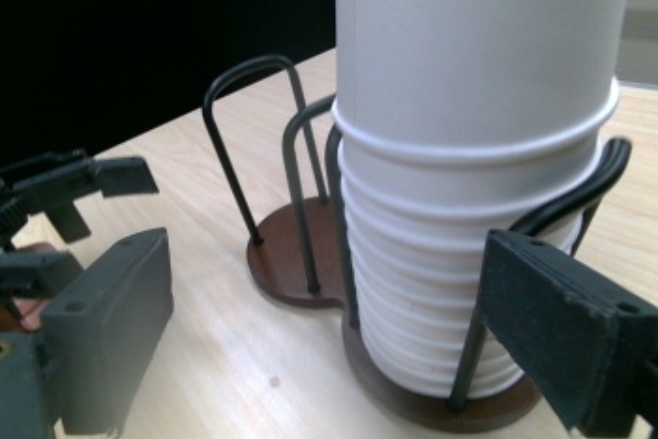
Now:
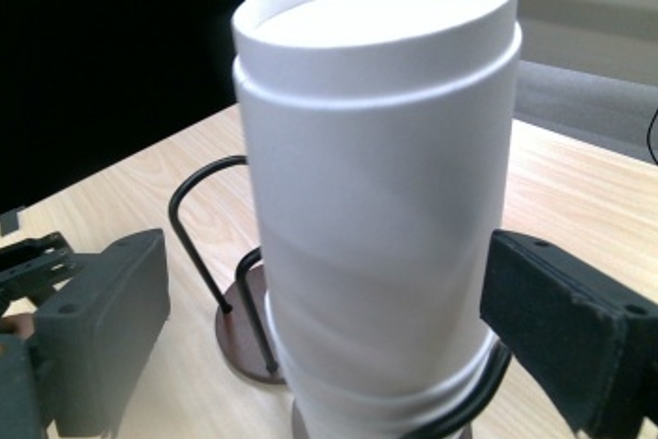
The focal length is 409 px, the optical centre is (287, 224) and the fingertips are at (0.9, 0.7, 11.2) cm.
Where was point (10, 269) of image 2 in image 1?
[30, 178]
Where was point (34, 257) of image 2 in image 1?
[56, 168]
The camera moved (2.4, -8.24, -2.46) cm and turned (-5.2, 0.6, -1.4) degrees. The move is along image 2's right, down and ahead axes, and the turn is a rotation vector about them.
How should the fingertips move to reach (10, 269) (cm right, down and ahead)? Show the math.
In image 1: (30, 178)
Lens distortion: small
With the camera's turn undone = (30, 178) rotated by (5.2, -0.6, 1.4) degrees = (22, 133)
Disparity in y = 133 - 269 = -136 px
Pixels from centre = 133 - 224 = -91 px
Depth = (focal length * move down - pixels from centre * move ahead) / disparity = (409 * (-8.24) - (-91) * (-2.46)) / (-136) = (-3370.16 - 223.86) / (-136) = -3594.02 / (-136) = 26.4 cm
Right of the camera ~ -18.1 cm
Down from the camera ~ 2.9 cm
From the fingertips = (right, down, depth) - fingertips = (-18.1, 2.9, 26.4) - (0.9, 0.7, 11.2) = (-19.0, 2.2, 15.2) cm
Would the fingertips close on that exact spot? no
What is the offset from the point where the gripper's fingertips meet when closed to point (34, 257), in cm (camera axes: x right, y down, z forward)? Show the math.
In image 1: (56, 168)
Lens distortion: small
With the camera's turn undone = (56, 168) rotated by (5.2, -0.6, 1.4) degrees = (48, 123)
Disparity in y = 123 - 257 = -134 px
Pixels from centre = 123 - 224 = -101 px
Depth = (focal length * move down - pixels from centre * move ahead) / disparity = (409 * (-8.24) - (-101) * (-2.46)) / (-134) = (-3370.16 - 248.46) / (-134) = -3618.62 / (-134) = 27.0 cm
Right of the camera ~ -16.9 cm
Down from the camera ~ 2.2 cm
From the fingertips = (right, down, depth) - fingertips = (-16.9, 2.2, 27.0) - (0.9, 0.7, 11.2) = (-17.8, 1.5, 15.8) cm
Would the fingertips close on that exact spot? no
